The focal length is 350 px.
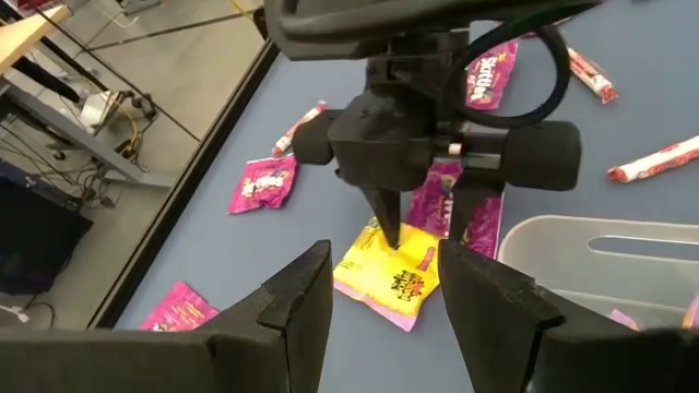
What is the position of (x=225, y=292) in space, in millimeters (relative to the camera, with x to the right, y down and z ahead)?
(-121, 88, 336)

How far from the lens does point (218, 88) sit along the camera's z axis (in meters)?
2.450

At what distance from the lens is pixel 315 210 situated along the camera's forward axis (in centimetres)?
34.9

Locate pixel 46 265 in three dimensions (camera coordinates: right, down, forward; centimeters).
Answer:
(-169.6, 36.6, 194.3)

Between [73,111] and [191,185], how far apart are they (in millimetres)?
3056

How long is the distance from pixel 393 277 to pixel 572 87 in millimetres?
231

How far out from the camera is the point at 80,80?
290.0 cm

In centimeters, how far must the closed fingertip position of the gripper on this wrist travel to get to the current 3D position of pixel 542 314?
5.3

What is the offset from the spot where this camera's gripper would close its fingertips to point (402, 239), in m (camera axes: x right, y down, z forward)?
(0.031, 0.013, 0.177)

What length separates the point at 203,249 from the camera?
38.0 centimetres

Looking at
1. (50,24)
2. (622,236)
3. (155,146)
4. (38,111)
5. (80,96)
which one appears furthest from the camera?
(80,96)

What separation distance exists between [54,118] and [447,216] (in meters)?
2.100

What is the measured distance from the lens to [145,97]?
2653mm

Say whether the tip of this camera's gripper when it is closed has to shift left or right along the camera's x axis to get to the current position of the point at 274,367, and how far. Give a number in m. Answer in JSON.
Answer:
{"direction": "left", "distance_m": 0.022}

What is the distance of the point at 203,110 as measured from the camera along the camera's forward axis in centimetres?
236.3

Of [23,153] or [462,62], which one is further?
[23,153]

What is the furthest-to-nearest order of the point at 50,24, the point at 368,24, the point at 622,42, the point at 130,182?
the point at 130,182 > the point at 50,24 > the point at 622,42 > the point at 368,24

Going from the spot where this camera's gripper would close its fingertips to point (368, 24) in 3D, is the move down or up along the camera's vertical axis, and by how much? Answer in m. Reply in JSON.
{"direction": "up", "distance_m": 0.086}

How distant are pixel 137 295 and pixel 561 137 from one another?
0.419m

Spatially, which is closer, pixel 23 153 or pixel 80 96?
pixel 23 153

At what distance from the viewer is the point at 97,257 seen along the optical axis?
6.297 ft

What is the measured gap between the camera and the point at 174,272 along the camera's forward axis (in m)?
0.378

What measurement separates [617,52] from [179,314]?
46.9 centimetres

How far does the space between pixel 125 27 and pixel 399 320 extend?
16.634ft

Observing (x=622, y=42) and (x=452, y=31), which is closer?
(x=452, y=31)

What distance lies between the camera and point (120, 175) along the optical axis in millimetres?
2154

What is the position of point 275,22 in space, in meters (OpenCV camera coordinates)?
(-0.032, -0.076, 0.150)
